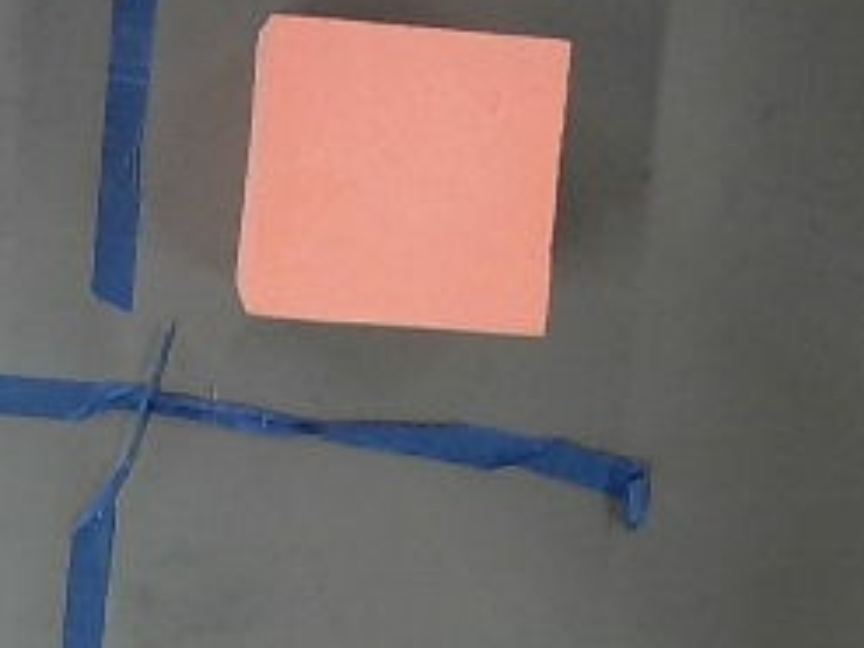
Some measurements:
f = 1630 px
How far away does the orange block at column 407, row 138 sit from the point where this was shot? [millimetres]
around 324 mm

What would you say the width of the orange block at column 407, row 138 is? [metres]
around 0.061 m

